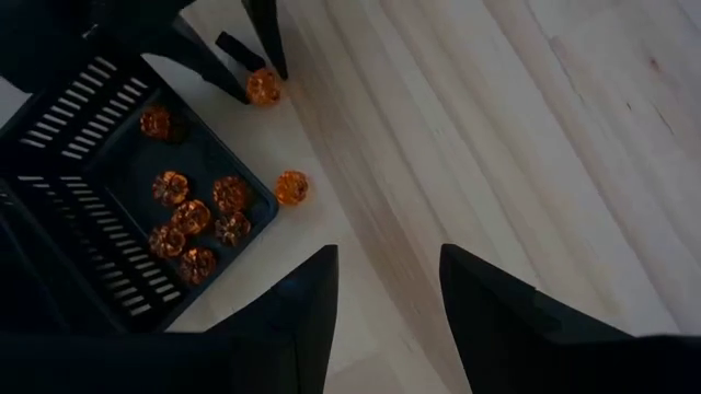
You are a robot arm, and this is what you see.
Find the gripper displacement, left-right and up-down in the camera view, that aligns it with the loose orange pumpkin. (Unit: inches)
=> left by 2.8 / up by 1.8
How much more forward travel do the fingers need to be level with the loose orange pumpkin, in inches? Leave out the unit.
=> 6.1
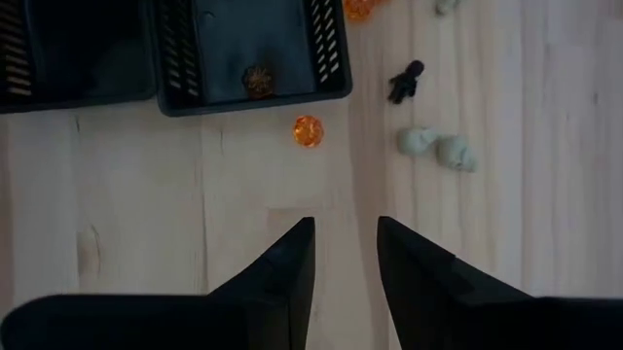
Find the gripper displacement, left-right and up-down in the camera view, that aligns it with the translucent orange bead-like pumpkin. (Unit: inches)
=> left by 0.6 / up by 0.2
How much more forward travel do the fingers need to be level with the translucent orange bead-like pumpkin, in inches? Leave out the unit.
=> 5.2
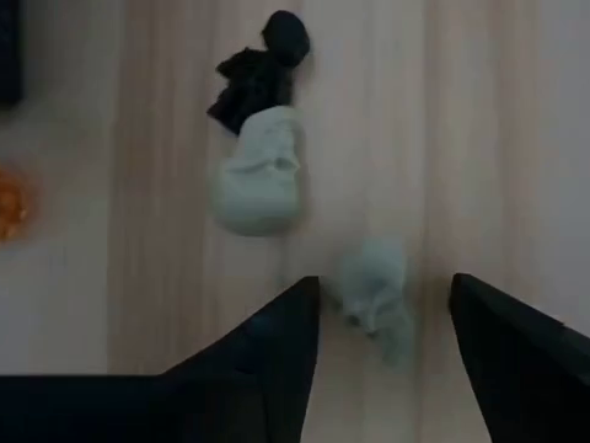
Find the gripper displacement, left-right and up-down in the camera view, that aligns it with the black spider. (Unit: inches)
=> left by 1.3 / up by 2.3
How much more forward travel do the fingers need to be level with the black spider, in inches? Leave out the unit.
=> 0.7
